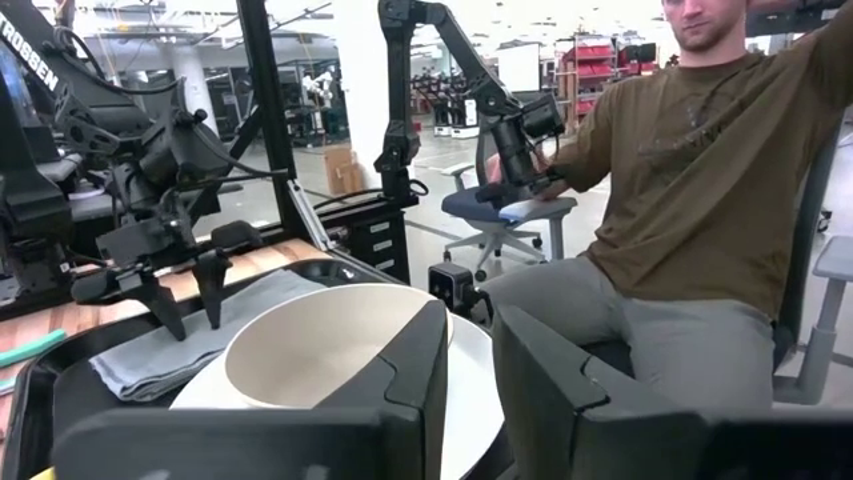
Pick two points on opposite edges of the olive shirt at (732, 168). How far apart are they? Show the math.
Actual size: about 35.1 cm
Edges: (697, 68), (780, 301)
Size in the image = sqrt((780 - 697)^2 + (301 - 68)^2) = 247 px
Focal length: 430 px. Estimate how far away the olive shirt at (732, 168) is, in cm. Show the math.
Distance = focal length * actual size / size in the image = 430 * 35.1 / 247 = 61.1 cm
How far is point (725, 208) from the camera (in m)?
0.581
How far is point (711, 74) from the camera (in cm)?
58.6
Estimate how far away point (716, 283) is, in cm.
61.0
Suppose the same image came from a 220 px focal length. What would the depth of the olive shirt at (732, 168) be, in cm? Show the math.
Distance = focal length * actual size / size in the image = 220 * 35.1 / 247 = 31.3 cm
